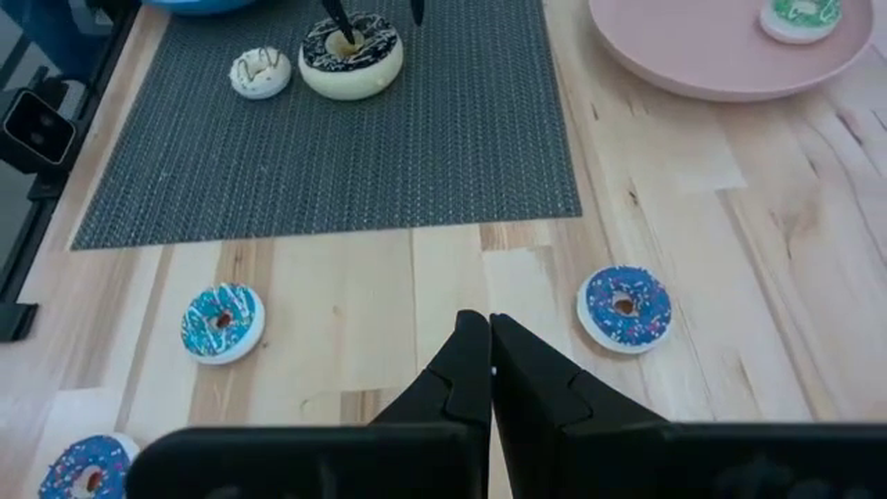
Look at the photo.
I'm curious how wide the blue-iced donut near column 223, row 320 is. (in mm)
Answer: approx. 46 mm
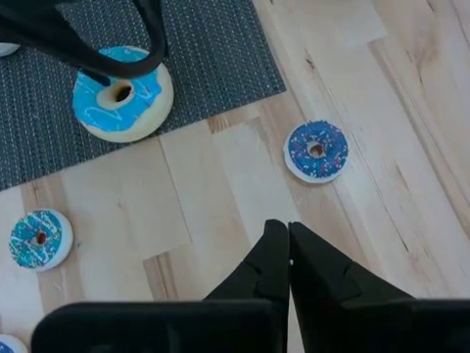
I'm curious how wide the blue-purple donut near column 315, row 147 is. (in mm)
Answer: approx. 48 mm
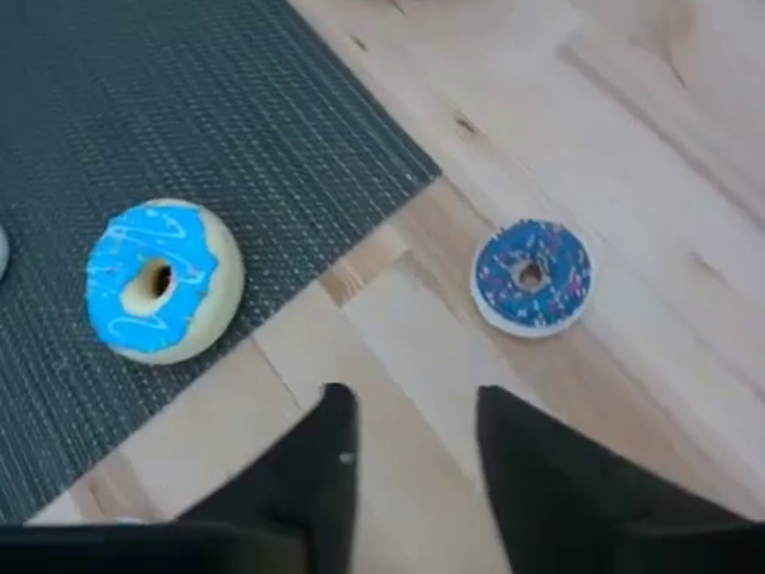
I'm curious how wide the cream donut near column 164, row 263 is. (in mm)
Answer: approx. 81 mm
